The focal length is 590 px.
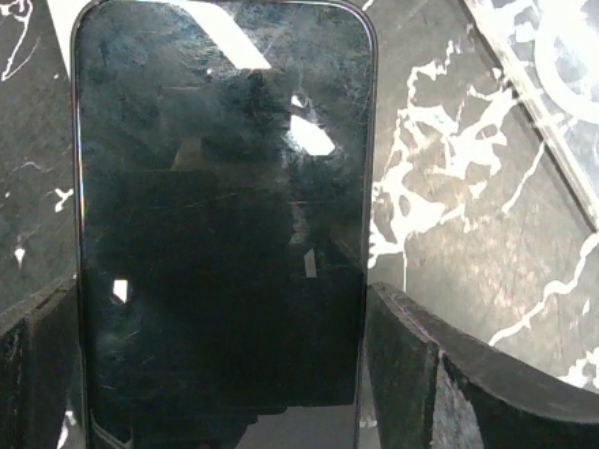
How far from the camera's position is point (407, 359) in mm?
112

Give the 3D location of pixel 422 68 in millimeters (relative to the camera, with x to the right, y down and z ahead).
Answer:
(49, -63, 242)

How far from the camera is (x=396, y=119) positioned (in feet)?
0.796

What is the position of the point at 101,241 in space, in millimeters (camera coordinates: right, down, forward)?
(-47, 4, 137)

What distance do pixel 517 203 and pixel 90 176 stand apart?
0.169 meters

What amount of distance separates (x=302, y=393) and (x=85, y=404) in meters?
0.055

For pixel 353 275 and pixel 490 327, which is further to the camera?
pixel 490 327

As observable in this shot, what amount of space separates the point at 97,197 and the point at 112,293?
2.3cm

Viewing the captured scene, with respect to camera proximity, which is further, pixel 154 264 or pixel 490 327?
pixel 490 327

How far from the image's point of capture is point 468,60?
240 mm

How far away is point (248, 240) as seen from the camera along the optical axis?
0.140 m

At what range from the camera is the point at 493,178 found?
0.239 metres

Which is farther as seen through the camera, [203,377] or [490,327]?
[490,327]

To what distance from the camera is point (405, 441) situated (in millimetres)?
115

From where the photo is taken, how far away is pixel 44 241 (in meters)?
0.258

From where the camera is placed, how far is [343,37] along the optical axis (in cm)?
13.6

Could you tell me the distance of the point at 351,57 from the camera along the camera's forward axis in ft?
0.451

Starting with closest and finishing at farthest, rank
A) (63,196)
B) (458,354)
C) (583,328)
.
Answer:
(458,354) < (583,328) < (63,196)

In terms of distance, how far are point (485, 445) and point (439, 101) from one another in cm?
18.4

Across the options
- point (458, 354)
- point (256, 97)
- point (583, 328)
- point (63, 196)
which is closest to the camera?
point (458, 354)

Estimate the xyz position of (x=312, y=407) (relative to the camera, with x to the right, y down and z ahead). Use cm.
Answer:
(0.3, 4.6, 14.9)

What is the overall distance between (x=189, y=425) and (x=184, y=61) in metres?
0.089

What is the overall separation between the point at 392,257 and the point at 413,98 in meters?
0.065
